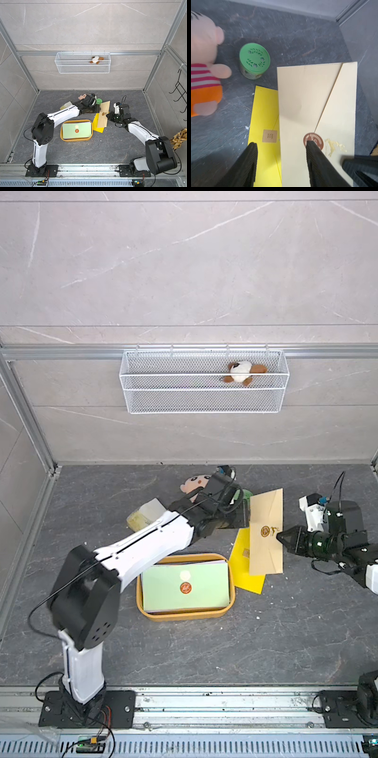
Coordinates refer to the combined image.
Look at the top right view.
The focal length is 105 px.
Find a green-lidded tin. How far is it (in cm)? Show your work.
Location: (255, 59)
Edge pixels: (239, 61), (270, 60)
Apparent size = sqrt((270 - 239)**2 + (61 - 60)**2) = 31 px
True size ~ 7.0 cm
Distance = focal length * true size / apparent size = 105 * 7.0 / 31 = 23.7 cm
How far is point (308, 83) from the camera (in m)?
0.14
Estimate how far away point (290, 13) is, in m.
0.41
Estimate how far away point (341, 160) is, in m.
0.14
